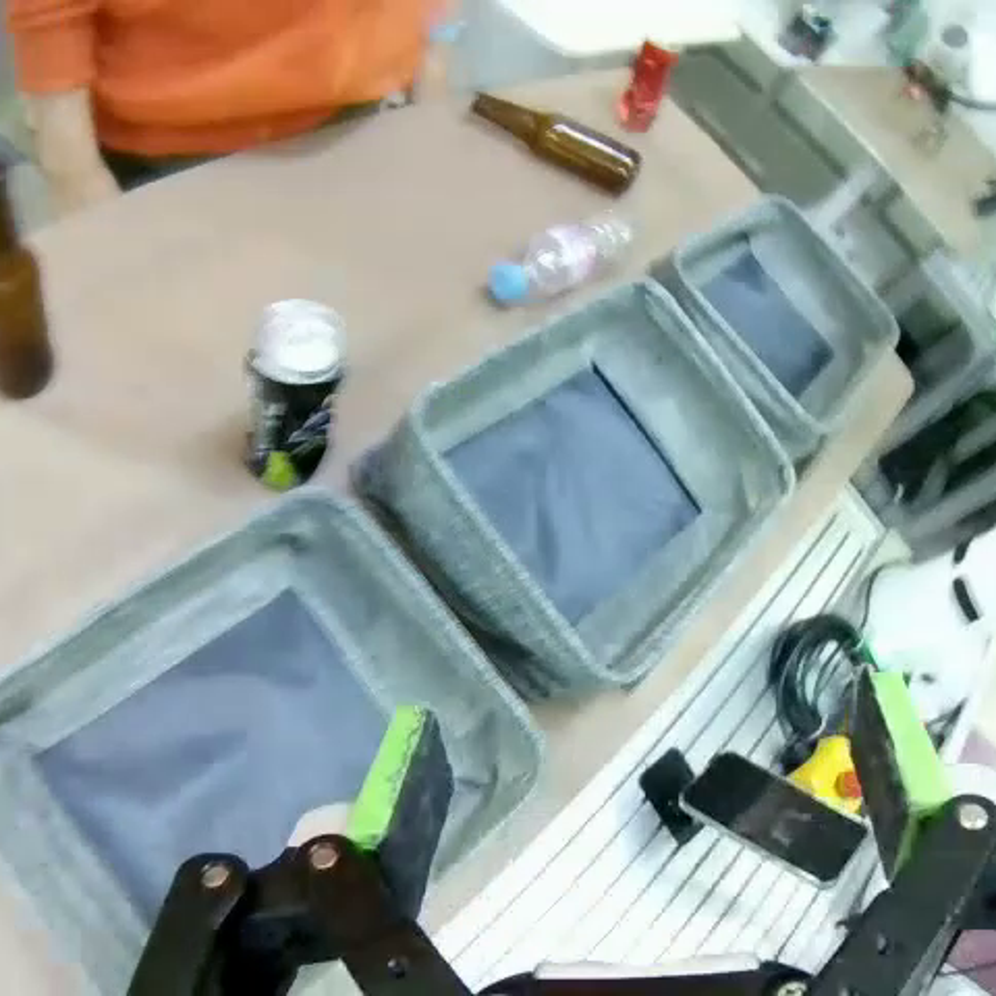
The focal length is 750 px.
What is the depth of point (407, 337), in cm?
59.5
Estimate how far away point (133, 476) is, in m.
0.459
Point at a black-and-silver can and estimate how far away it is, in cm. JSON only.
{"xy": [293, 364], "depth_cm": 39.5}
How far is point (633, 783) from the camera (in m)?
0.684
